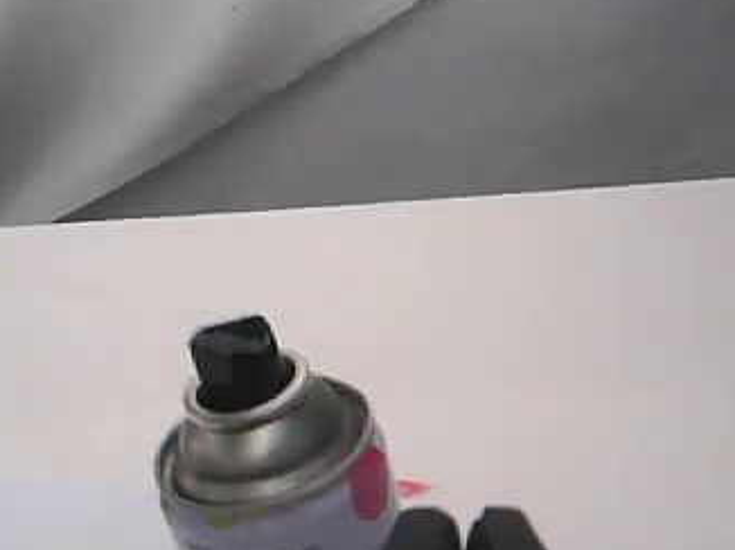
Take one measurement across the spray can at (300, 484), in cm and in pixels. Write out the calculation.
Real size ≈ 5.8 cm
Edges: (174, 536), (387, 449)
Size in the image = √((387 − 174)² + (536 − 449)²) = 230 px
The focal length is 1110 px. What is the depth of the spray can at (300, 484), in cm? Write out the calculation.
Depth = focal length × real size / size in the image = 1110 × 5.8 / 230 = 28.0 cm
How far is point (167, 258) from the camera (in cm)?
71.3
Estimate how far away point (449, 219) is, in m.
0.688
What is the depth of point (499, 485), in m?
0.465
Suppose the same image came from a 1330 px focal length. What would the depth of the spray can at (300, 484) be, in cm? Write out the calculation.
Depth = focal length × real size / size in the image = 1330 × 5.8 / 230 = 33.5 cm
